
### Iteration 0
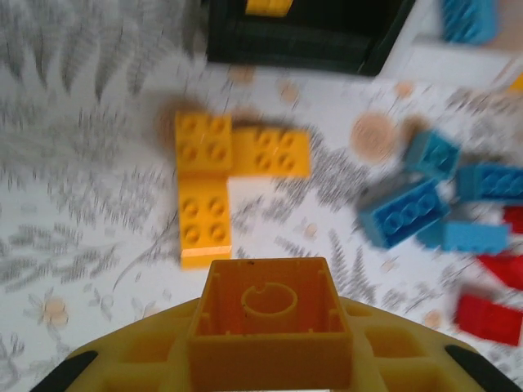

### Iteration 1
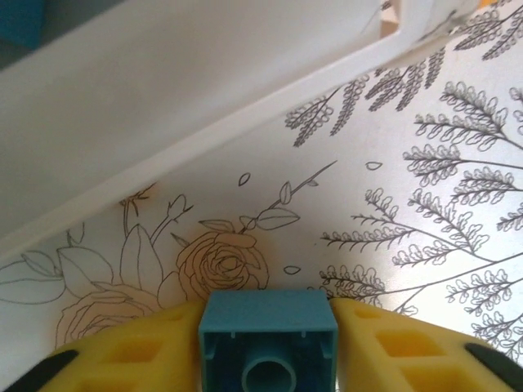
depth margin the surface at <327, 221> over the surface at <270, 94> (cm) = 4
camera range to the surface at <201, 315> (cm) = 8
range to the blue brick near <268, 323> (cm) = 7
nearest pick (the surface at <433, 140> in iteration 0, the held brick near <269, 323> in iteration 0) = held brick near <269, 323> in iteration 0
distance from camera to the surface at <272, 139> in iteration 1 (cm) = 9
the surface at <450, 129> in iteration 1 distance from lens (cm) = 9
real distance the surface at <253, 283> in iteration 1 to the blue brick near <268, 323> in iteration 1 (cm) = 2
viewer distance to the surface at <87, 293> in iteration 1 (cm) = 9
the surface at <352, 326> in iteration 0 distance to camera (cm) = 7
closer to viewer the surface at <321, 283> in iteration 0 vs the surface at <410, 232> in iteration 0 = surface at <321, 283> in iteration 0
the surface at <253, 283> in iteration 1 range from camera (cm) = 9
